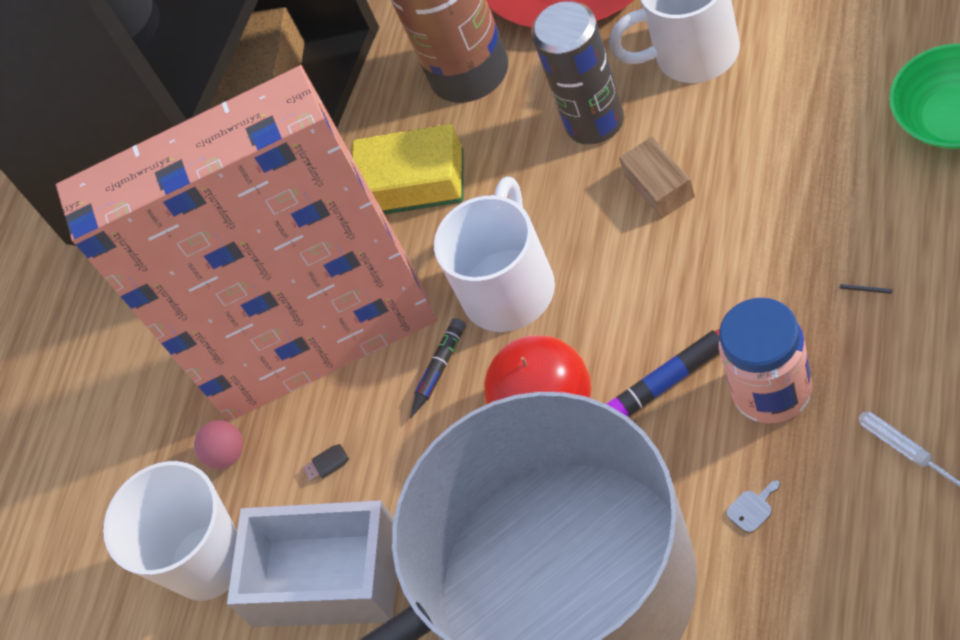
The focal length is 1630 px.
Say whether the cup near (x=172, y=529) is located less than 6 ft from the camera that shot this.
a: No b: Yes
b
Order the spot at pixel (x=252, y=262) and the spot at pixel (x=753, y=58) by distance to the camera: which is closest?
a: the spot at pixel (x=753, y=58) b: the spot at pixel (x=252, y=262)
b
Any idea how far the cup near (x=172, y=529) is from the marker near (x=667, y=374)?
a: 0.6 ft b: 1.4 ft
b
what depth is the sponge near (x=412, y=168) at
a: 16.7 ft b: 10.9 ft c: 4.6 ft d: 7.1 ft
c
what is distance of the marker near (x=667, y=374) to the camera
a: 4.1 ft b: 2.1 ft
a
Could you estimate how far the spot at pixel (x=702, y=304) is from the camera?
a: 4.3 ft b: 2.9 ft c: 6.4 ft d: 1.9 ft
a
